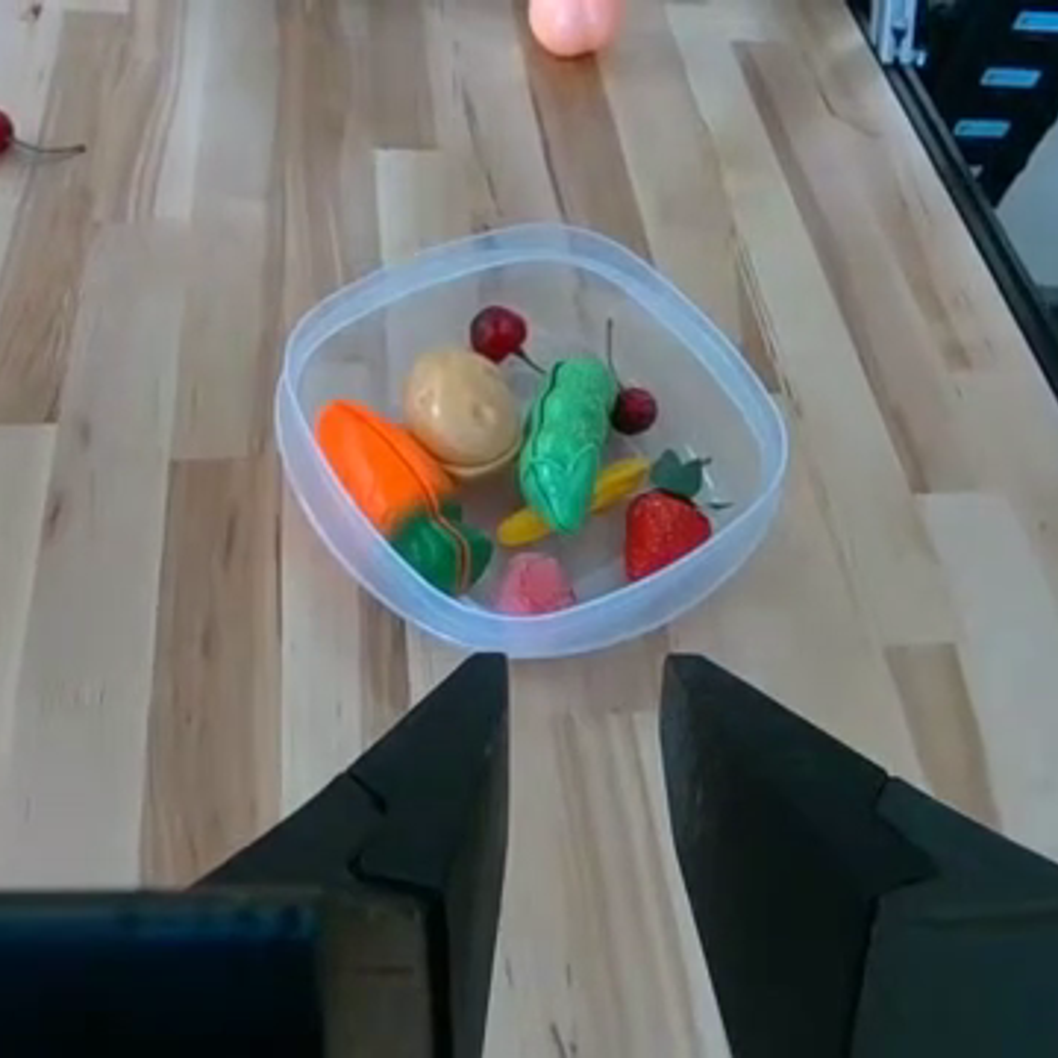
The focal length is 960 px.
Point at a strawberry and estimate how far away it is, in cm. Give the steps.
Location: (668, 527)
Endpoints: (627, 517), (706, 517)
Size in the image = 706 − 627 = 79 px
Actual size ≈ 3.0 cm
Distance = focal length × actual size ÷ size in the image = 960 × 3.0 ÷ 79 = 36.5 cm
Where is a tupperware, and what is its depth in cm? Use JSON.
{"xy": [551, 268], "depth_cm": 46.3}
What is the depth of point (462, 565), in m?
0.333
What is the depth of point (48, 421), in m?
0.379
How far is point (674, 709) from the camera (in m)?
0.099
